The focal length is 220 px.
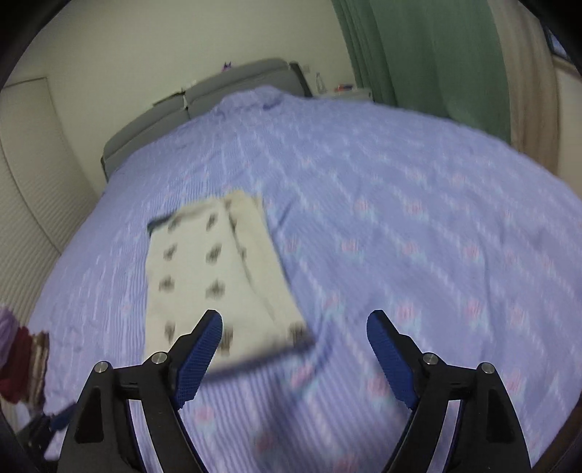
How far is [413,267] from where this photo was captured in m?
0.19

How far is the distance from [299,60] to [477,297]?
7.381ft

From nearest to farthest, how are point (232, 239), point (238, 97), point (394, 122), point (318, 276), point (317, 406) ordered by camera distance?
point (317, 406), point (318, 276), point (232, 239), point (394, 122), point (238, 97)

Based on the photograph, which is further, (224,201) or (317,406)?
(224,201)

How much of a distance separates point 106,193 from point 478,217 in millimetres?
1750

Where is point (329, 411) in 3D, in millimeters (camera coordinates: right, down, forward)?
(27, 121, 136)

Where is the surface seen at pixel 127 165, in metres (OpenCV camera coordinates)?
(-1.226, -0.628, 1.237)

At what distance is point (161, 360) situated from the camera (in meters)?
0.07

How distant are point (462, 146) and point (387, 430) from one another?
461 millimetres

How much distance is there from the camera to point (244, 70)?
1.35m

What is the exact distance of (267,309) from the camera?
0.18 metres

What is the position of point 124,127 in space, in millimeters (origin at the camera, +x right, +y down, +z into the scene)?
(-1463, -1066, 1310)

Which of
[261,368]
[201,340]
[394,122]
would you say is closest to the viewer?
[201,340]

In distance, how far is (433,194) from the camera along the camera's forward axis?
243mm

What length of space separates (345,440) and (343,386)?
45mm

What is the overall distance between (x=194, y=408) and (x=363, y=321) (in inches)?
6.98

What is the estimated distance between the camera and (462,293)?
157 millimetres

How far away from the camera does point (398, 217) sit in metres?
0.24

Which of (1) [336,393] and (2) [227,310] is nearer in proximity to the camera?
(1) [336,393]

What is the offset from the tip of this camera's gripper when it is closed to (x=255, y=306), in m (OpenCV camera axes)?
(-0.032, 0.010, 0.051)

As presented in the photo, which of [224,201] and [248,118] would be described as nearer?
[224,201]

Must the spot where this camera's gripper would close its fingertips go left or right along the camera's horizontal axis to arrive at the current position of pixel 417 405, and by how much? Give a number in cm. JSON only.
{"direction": "right", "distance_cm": 3.7}

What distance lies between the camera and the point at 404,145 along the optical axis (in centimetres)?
34.4

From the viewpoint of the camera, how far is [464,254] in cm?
17.9

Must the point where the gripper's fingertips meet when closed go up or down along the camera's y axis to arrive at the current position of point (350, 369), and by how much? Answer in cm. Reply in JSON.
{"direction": "down", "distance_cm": 5.6}

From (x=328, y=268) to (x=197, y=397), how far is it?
18.5 cm

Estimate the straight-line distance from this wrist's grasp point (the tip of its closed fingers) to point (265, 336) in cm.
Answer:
4.9
